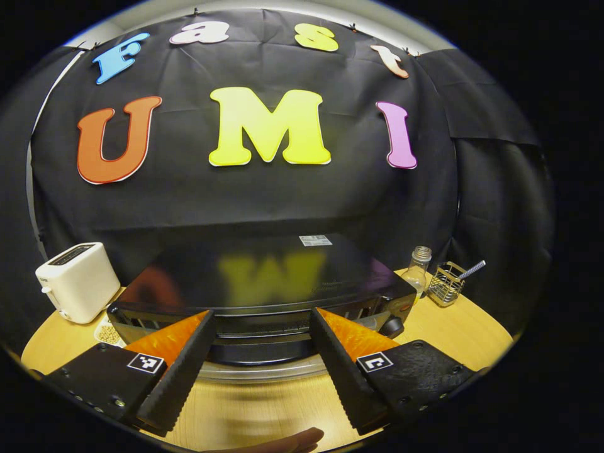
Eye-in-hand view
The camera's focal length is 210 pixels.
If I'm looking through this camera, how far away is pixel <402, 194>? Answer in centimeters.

Close to 62.6 cm.

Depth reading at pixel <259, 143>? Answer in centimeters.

Estimated at 46.7 cm.

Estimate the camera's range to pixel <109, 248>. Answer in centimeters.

Roughly 36.5 cm from the viewpoint.

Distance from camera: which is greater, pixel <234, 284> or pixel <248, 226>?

I'd go with pixel <248, 226>.

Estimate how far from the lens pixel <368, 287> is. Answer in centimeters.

18.6 cm.

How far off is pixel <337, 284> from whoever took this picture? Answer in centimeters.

Estimated at 19.0 cm.

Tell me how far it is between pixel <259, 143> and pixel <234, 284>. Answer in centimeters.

Roughly 42.2 cm in a straight line.

